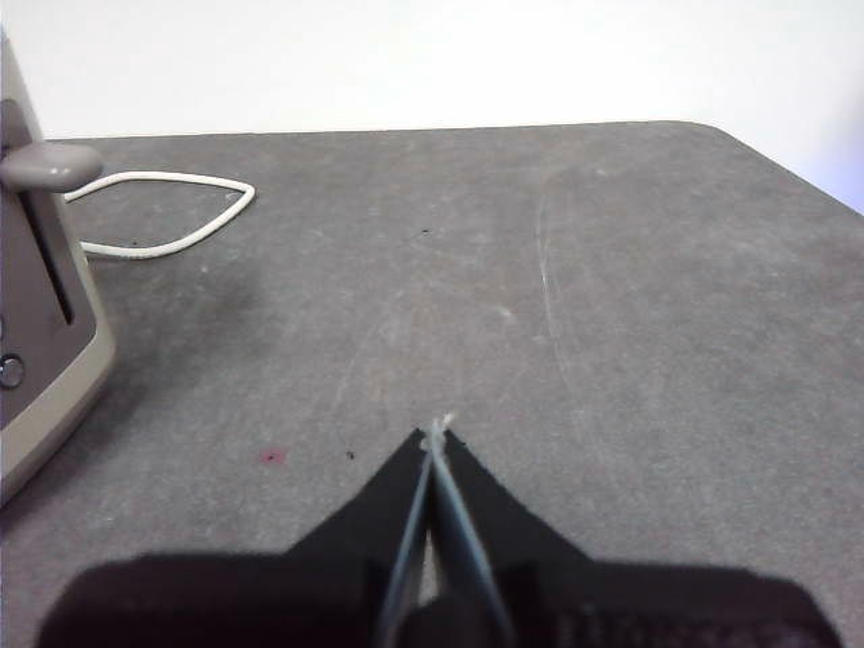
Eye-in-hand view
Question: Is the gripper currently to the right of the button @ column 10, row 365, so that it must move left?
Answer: yes

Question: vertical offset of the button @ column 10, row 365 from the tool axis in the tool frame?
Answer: down: 3.0 cm

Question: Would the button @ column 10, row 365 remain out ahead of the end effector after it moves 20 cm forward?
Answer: no

